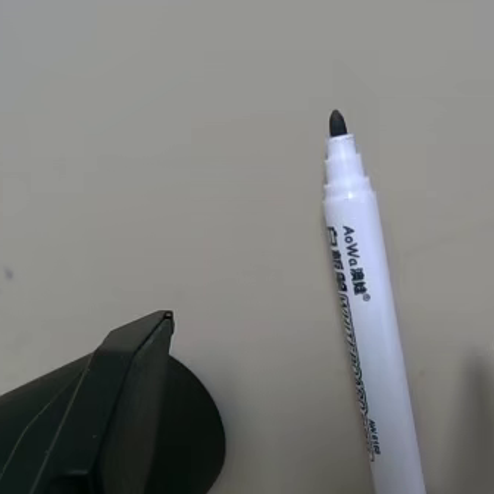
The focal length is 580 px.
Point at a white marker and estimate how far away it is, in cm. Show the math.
Pixel: (374, 384)
Endpoints: (344, 330), (396, 321)
Span in pixels = sqrt((396 - 344)^2 + (330 - 321)^2) = 53 px
True span ≈ 1.4 cm
Depth = focal length * true span / span in pixels = 580 * 1.4 / 53 = 15.3 cm
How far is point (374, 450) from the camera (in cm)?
16.4
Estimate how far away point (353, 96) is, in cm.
14.8
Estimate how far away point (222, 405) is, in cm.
19.1
